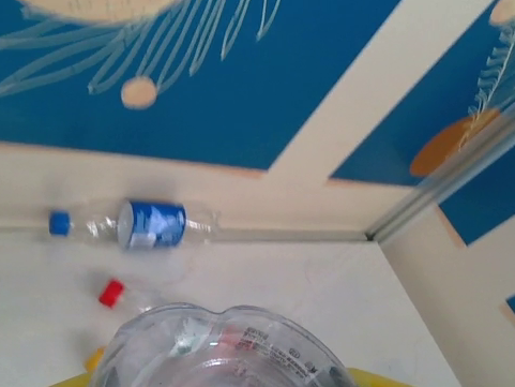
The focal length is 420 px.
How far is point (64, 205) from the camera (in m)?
0.525
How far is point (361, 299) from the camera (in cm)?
74.0
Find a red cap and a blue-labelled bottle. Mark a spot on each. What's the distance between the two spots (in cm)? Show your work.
Red cap: at (111, 293), depth ~ 47.5 cm
Blue-labelled bottle: at (144, 224), depth ~ 54.0 cm
Difference in the image plane ~ 8.3 cm
Depth difference = 54.0 - 47.5 = 6.5 cm
Total distance = sqrt(difference in the image plane**2 + depth difference**2) = sqrt(8.3**2 + 6.5**2) = 10.5 cm
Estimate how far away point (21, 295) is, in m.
0.468
